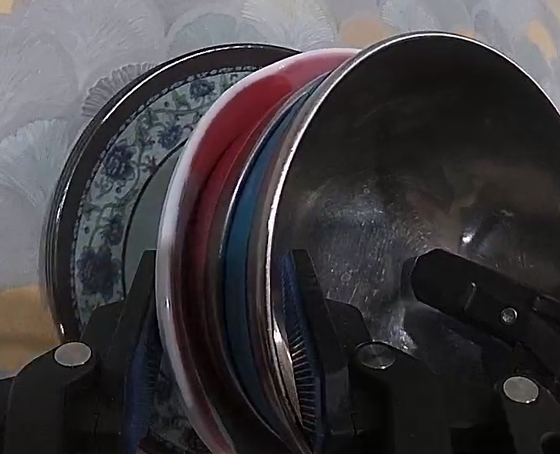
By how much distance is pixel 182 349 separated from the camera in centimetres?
10.2

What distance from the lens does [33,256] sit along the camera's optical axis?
15.8 centimetres

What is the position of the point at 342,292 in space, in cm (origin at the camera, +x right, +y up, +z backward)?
(2.0, -2.1, -15.4)

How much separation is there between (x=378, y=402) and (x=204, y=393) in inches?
1.70

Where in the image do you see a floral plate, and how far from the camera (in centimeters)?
(114, 183), 15.5 centimeters

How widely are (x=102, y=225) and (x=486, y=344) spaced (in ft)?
0.420

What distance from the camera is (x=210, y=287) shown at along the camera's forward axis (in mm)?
107

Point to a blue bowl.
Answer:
[242,212]

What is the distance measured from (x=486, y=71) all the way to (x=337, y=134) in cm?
4.9

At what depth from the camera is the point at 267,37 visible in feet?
0.715

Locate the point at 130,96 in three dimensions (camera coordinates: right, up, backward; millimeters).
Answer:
(-51, 44, -155)

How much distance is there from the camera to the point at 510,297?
0.127m

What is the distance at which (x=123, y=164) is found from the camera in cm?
15.7

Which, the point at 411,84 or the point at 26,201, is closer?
the point at 411,84

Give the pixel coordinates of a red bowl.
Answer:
(208,158)

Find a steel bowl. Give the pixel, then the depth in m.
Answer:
(450, 183), 0.155 m

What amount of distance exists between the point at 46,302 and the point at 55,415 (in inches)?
4.26

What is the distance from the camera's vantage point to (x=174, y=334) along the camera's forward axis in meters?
0.101

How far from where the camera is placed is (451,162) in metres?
0.151

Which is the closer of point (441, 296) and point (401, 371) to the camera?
point (401, 371)

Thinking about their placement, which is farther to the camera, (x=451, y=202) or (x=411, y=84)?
(x=451, y=202)
